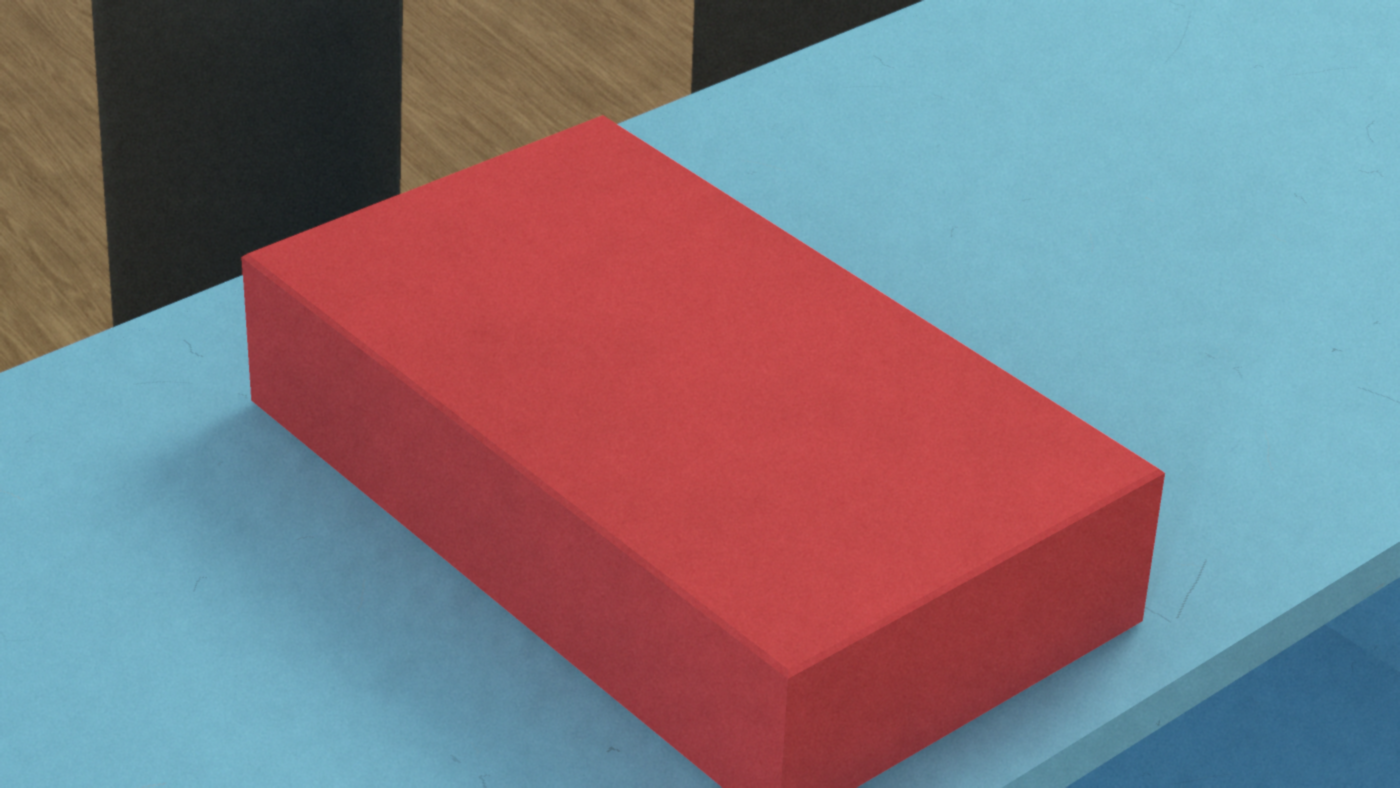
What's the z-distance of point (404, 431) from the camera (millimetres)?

501 mm or so.

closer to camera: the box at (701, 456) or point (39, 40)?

The box at (701, 456) is nearer the lens.

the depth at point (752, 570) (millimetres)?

Approximately 456 mm.

